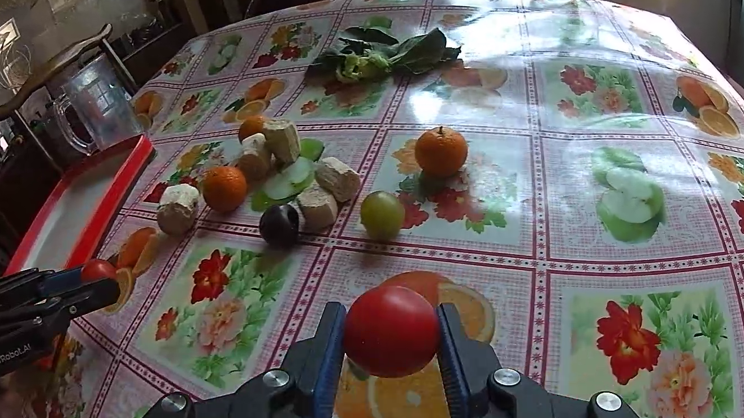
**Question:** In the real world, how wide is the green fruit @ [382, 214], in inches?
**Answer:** 1.0

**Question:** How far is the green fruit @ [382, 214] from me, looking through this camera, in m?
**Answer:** 0.197

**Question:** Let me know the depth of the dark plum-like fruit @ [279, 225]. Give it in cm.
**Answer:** 20.9

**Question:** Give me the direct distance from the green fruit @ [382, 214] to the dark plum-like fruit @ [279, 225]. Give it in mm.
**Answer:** 66

